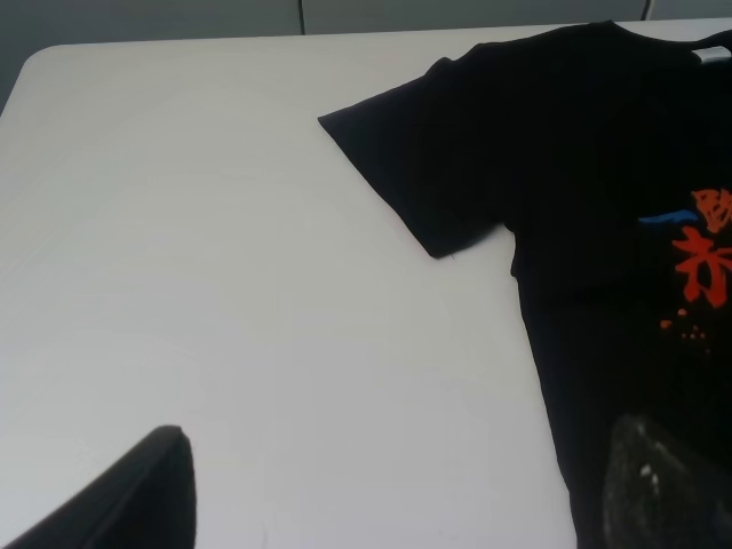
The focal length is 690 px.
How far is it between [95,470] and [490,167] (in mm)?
354

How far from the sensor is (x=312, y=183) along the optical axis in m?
0.554

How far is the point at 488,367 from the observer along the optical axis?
1.455 feet

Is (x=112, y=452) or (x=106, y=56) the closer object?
(x=112, y=452)

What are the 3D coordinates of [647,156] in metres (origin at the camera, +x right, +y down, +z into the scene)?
(0.223, -0.091, 0.552)

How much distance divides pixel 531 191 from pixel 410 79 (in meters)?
0.178

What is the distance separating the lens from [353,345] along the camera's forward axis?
456 mm

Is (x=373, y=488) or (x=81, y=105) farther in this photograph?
(x=81, y=105)

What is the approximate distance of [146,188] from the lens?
1.812 feet

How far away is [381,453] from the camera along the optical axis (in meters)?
0.408

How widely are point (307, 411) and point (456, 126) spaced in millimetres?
285

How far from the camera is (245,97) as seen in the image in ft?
2.050

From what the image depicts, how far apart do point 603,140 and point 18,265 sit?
456 mm

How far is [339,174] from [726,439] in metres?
0.328

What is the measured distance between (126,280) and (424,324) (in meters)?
0.212

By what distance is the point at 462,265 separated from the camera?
1.634ft

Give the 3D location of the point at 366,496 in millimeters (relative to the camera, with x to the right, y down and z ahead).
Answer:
(1, 126, 391)

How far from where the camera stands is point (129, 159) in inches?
22.59

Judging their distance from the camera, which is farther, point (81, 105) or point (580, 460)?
point (81, 105)

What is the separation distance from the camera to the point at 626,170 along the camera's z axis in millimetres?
542

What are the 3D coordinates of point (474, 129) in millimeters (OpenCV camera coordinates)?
(91, -118, 582)
